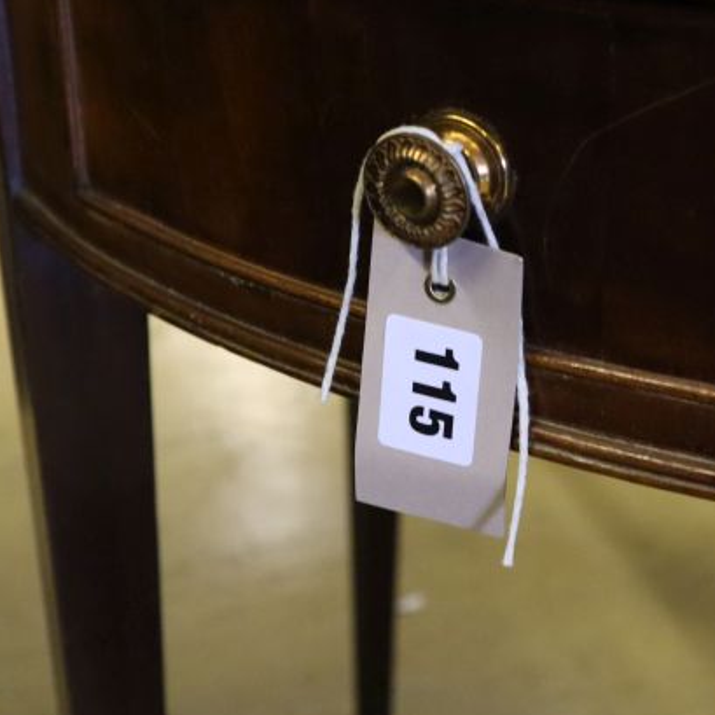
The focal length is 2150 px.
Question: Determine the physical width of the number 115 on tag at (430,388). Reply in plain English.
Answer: 1.1 inches wide.

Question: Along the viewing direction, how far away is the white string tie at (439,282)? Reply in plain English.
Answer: Roughly 23.4 inches.

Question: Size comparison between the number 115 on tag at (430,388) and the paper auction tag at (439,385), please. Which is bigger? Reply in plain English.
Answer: The paper auction tag is the bigger object.

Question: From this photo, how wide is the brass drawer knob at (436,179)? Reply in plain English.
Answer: The brass drawer knob at (436,179): about 1.3 inches.

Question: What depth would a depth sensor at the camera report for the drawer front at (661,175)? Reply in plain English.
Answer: The camera is 22.3 inches from the drawer front at (661,175).

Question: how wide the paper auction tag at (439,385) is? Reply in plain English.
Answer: 1.7 inches, roughly.

